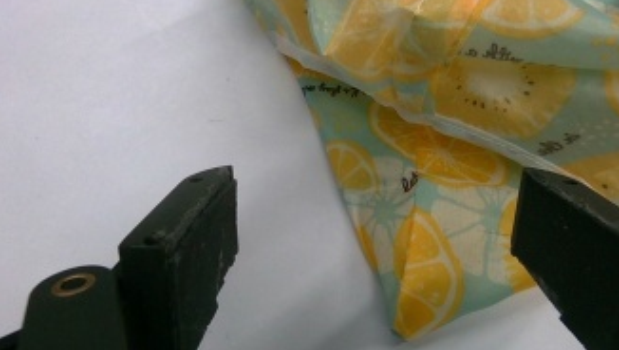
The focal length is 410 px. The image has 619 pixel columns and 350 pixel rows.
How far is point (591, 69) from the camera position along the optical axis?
0.106 m

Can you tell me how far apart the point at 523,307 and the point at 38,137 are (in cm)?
19.5

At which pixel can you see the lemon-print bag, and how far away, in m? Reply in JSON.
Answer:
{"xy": [507, 82], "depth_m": 0.119}

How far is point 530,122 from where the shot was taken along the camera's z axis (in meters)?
0.121

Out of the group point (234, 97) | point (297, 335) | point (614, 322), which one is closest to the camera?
point (614, 322)

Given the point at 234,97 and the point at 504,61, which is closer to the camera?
the point at 504,61

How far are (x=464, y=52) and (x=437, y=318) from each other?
80 mm

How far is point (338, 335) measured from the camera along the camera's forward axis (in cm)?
13.5

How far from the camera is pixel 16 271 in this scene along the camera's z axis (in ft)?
0.481

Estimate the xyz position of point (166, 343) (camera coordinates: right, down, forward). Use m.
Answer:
(-0.024, 0.028, 0.071)

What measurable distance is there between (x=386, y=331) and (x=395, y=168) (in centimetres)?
5.6

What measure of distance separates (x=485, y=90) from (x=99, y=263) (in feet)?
0.460

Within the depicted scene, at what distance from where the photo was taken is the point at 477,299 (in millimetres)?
126

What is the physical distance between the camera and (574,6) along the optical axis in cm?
10.0

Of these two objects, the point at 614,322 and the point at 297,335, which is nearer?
the point at 614,322

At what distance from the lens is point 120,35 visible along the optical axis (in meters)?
0.201

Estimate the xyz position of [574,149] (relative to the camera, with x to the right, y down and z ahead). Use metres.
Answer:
(0.083, -0.008, 0.123)

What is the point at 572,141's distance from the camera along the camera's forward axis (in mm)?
120
